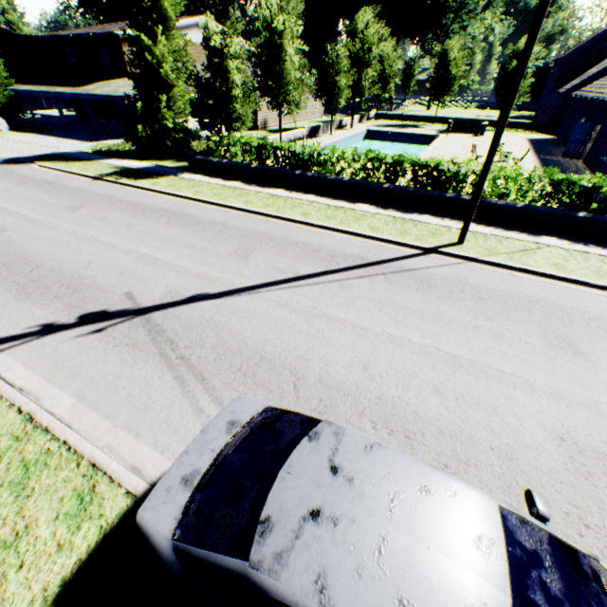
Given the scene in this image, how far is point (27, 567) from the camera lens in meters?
3.18

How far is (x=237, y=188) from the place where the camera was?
554 inches

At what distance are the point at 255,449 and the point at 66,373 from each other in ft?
14.7

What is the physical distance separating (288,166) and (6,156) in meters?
18.2

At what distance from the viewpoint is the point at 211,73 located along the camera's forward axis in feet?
46.9

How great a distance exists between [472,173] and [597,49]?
149 ft

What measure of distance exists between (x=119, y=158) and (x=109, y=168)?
96.5 inches

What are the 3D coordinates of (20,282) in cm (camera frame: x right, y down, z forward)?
(-716, -54, 768)

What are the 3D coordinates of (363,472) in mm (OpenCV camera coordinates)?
(501, 1408, 2523)

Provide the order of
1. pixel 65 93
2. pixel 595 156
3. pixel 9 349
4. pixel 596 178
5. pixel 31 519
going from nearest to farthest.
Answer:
pixel 31 519 < pixel 9 349 < pixel 596 178 < pixel 595 156 < pixel 65 93

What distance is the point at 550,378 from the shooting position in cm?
545

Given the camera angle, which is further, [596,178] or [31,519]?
[596,178]

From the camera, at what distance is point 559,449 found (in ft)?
14.5

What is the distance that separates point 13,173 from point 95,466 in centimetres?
1943

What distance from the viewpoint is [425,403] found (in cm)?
499

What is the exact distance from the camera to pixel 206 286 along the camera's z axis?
7.63m

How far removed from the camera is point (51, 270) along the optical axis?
26.7 ft

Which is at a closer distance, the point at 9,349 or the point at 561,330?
the point at 9,349

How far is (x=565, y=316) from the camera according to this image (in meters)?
6.94

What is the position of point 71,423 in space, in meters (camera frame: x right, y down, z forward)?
(-3.53, 1.83, 4.62)

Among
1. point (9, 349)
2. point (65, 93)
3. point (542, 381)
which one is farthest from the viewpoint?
point (65, 93)

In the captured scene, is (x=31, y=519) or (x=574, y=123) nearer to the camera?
(x=31, y=519)

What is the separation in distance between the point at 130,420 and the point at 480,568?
15.3 feet
